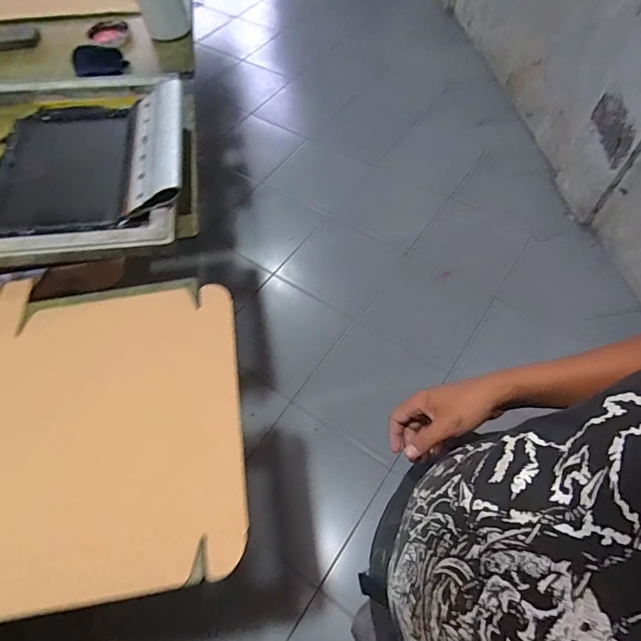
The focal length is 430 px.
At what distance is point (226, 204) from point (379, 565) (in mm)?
1880

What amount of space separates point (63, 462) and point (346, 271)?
1458 millimetres

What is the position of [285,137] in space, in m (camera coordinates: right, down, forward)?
(-0.190, -1.006, 2.376)

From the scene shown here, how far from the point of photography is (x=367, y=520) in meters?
1.36

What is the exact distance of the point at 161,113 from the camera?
0.79 metres

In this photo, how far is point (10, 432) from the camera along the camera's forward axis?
1.874 feet

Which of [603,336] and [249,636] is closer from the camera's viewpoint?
[249,636]

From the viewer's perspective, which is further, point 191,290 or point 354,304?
point 354,304

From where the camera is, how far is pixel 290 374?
1.55 meters

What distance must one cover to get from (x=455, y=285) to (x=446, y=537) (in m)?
1.63

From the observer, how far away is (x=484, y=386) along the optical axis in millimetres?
458

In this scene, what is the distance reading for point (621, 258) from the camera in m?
1.66

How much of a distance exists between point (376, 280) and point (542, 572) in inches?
65.93

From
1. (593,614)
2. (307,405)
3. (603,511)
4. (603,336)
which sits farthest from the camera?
(603,336)

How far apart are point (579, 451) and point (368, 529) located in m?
1.22

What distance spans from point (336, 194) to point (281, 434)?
117.8cm

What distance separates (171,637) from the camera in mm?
1070

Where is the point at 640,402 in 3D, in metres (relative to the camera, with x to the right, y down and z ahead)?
(0.182, 0.047, 0.246)

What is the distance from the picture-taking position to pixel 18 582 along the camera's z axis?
460 mm

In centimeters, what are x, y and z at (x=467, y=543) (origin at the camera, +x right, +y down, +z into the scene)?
(10.1, 15.3, 29.8)

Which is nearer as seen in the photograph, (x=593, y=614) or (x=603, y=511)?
(x=593, y=614)

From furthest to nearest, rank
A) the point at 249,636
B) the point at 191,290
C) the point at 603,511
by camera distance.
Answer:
the point at 249,636 → the point at 191,290 → the point at 603,511

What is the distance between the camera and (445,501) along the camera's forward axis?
34.5cm
